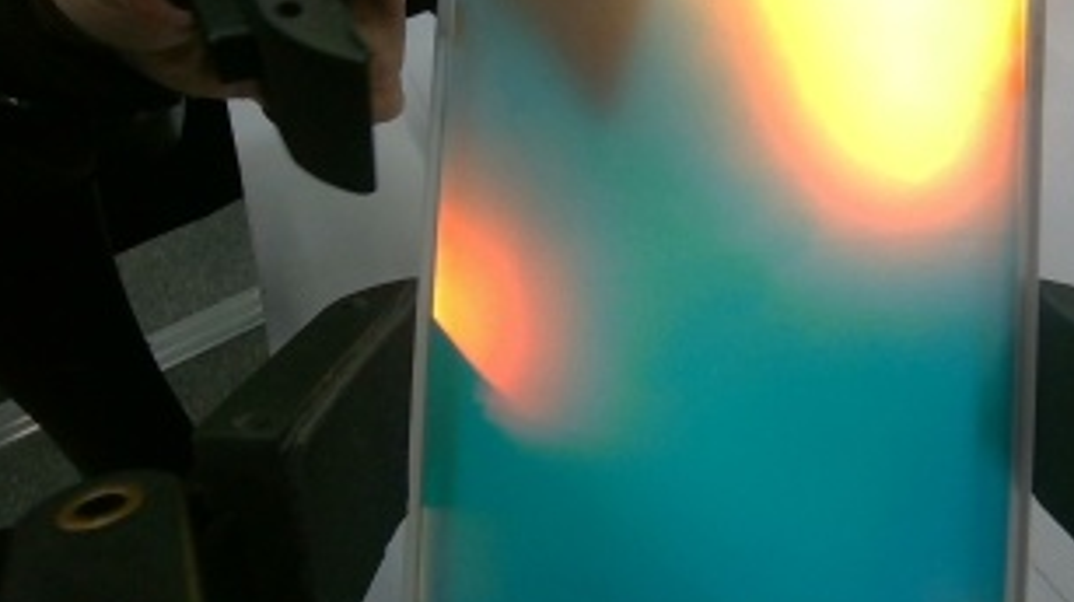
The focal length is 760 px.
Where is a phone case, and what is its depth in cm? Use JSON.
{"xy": [722, 491], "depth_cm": 8.0}
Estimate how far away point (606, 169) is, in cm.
8.3
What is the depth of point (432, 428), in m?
0.079
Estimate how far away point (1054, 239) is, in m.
0.292
